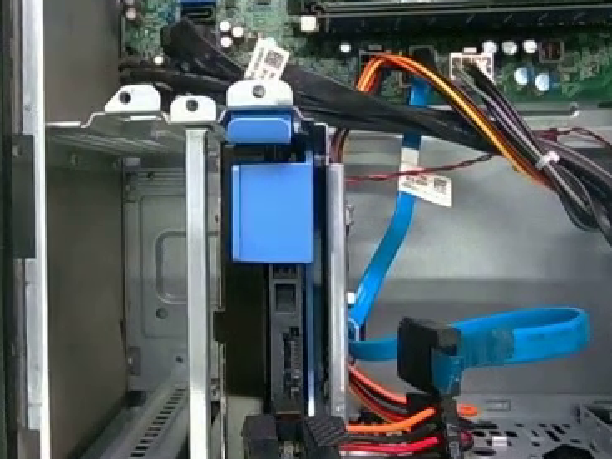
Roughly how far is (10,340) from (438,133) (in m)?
0.18

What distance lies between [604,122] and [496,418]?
0.15 m

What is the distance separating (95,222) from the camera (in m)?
0.28

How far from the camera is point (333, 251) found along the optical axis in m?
0.19

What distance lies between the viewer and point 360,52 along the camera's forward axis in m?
0.30

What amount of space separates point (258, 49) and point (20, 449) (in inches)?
6.01

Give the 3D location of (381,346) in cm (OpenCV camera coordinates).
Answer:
(2.6, 4.0, 23.5)

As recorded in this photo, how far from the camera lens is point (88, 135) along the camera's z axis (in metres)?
0.20

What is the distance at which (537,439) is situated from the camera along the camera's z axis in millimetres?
306

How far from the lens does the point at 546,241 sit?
0.34 metres

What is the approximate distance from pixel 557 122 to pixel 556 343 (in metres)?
0.15

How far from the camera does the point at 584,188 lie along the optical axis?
10.07 inches

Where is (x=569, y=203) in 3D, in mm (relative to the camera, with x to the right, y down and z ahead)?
(100, -10, 260)

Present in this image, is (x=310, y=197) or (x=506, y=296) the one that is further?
(x=506, y=296)

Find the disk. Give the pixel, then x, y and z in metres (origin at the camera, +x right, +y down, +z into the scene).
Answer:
(268,236), at (-0.010, 0.002, 0.175)

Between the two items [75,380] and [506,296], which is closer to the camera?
[75,380]

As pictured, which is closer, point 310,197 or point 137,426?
point 310,197

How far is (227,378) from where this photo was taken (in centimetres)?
18.3
